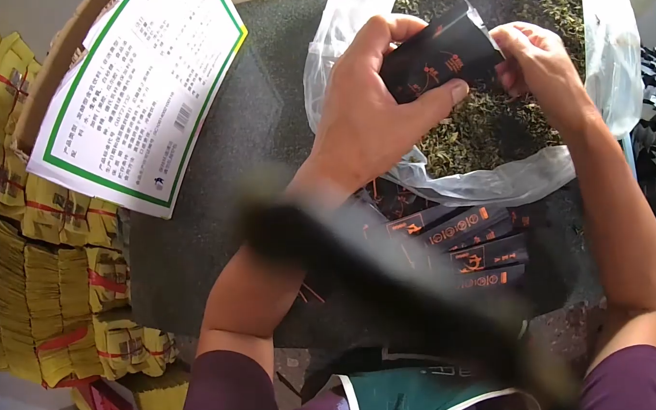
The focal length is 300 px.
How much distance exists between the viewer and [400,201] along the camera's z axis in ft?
1.15

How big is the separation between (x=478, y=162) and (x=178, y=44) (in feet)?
1.30

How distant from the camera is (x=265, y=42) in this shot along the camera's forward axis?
0.44 meters

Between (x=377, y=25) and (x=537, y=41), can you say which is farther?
(x=537, y=41)

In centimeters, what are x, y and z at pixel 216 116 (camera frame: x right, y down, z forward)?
(-17.9, -13.2, 42.7)

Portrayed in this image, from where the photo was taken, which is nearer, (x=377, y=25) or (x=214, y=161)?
(x=377, y=25)

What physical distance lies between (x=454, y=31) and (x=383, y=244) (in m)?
0.24

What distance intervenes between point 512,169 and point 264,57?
407 mm

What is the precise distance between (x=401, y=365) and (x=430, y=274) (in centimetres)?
16.3

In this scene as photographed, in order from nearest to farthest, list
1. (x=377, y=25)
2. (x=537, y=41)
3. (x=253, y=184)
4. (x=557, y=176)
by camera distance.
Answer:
1. (x=377, y=25)
2. (x=537, y=41)
3. (x=557, y=176)
4. (x=253, y=184)

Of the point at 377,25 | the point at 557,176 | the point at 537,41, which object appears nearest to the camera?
the point at 377,25

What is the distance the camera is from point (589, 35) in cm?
19.0

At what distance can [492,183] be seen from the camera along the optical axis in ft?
0.79

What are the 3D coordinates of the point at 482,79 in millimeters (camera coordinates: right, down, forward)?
(186, -150, 299)

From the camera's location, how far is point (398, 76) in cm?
19.3

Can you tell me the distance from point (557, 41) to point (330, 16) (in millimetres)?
217

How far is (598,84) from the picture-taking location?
195 millimetres

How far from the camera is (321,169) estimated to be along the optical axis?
20.3 centimetres

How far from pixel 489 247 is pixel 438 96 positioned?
0.22 metres

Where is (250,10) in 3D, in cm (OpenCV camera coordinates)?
(-16.5, -36.3, 46.6)

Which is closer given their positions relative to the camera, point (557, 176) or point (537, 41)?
point (537, 41)

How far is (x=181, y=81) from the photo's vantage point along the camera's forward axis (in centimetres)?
35.0

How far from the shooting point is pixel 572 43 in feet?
0.69
